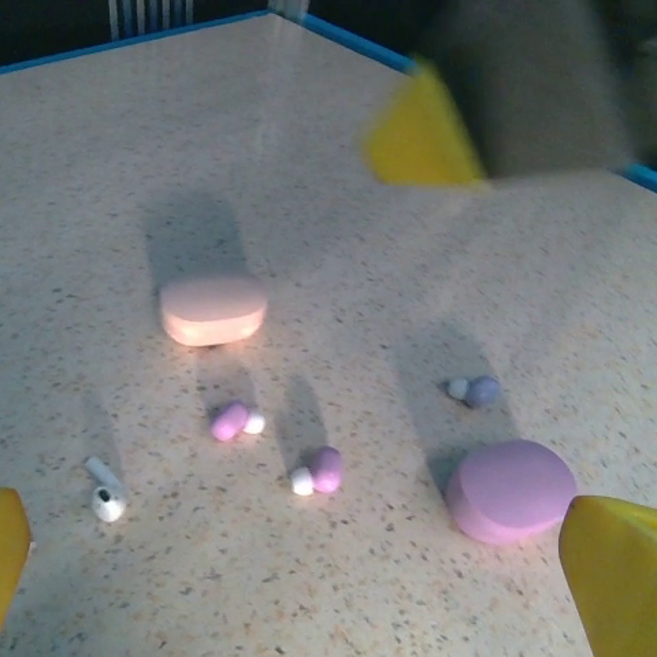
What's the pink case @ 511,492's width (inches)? roughly 1.6 inches
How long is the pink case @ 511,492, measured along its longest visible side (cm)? roughly 6.0 centimeters
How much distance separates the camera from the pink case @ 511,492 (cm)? roughly 23.5 centimeters
